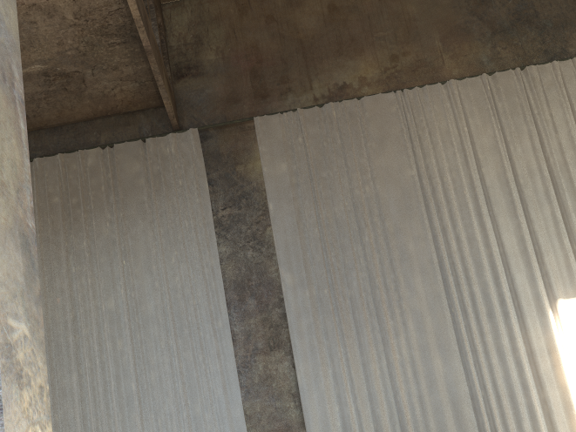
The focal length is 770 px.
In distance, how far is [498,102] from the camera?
13590mm

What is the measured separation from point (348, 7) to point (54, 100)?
5536 mm

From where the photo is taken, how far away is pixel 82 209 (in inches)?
517

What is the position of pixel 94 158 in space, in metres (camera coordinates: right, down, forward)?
(-3.34, -0.96, 13.57)

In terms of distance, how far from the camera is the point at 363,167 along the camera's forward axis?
13197 mm

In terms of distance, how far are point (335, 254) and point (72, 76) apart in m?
5.17

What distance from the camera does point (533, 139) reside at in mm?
13217

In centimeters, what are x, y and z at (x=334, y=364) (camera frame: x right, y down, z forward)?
(72, 229, 1170)

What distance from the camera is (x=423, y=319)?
469 inches

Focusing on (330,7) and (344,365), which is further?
(330,7)

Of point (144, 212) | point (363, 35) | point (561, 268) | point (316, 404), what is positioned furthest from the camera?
point (363, 35)

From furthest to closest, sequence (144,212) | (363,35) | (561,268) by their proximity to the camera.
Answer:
(363,35) > (144,212) > (561,268)

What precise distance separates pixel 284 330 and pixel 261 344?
43 centimetres

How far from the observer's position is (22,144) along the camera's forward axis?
169 inches

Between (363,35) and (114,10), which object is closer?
(114,10)

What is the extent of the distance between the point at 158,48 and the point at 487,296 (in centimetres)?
658

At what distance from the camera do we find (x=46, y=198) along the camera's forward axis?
1330 centimetres

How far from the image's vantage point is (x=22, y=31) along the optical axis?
12.0 m

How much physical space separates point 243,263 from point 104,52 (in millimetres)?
3954

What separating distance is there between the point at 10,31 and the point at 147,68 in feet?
28.8

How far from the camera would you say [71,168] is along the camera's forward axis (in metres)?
13.5

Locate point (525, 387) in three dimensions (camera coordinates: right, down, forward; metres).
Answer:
(3.59, 2.57, 11.34)
